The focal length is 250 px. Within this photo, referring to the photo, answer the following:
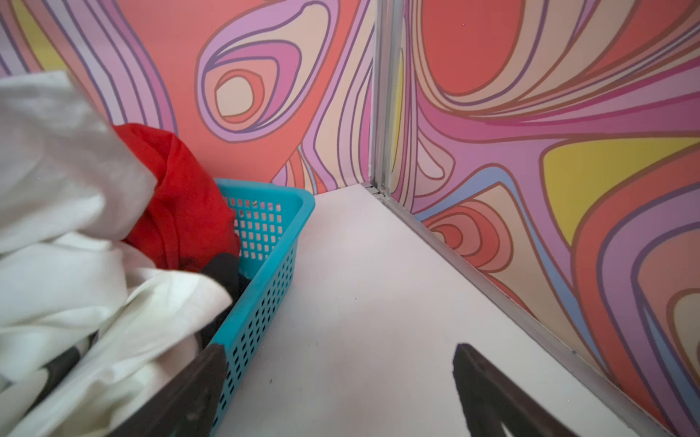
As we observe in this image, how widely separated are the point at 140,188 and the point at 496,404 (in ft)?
0.74

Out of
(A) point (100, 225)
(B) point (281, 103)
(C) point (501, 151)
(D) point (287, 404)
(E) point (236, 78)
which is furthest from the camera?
(B) point (281, 103)

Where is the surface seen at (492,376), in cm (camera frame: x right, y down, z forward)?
(4.7, 4.5, 7.4)

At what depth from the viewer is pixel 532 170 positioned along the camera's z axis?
0.27 m

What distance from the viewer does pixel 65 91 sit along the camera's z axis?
11.8 centimetres

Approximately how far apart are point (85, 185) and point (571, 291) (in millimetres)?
412

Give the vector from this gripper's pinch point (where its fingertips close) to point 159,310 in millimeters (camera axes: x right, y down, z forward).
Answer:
(-100, -1, 45)

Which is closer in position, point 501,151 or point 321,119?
point 501,151

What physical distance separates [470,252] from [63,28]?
1.972 feet

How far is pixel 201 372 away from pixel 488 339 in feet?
0.85

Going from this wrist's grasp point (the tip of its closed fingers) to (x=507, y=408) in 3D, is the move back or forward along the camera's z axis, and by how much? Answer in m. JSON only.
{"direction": "back", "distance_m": 0.028}

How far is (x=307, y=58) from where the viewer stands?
0.41 m

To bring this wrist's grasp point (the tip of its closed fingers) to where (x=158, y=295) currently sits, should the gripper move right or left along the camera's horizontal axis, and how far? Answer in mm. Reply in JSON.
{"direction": "left", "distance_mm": 104}

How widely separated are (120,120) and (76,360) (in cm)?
34.7

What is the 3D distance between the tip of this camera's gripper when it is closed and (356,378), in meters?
0.15

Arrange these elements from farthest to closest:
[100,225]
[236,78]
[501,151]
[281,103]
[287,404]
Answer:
1. [281,103]
2. [236,78]
3. [501,151]
4. [287,404]
5. [100,225]

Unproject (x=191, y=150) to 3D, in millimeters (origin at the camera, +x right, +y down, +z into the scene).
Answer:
(-240, -103, 406)

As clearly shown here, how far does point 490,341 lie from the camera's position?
240mm

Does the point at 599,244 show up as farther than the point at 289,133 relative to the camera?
No

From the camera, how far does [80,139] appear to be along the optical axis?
13.3 centimetres

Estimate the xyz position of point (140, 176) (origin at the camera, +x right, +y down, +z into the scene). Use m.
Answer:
(-0.141, -0.027, 0.176)

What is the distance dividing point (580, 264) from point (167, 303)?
0.35m

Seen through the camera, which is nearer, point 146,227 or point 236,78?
point 146,227

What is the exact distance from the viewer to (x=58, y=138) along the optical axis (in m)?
0.12

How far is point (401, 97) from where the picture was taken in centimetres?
43.9

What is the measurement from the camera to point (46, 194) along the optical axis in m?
0.12

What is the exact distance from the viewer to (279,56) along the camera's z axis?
395 mm
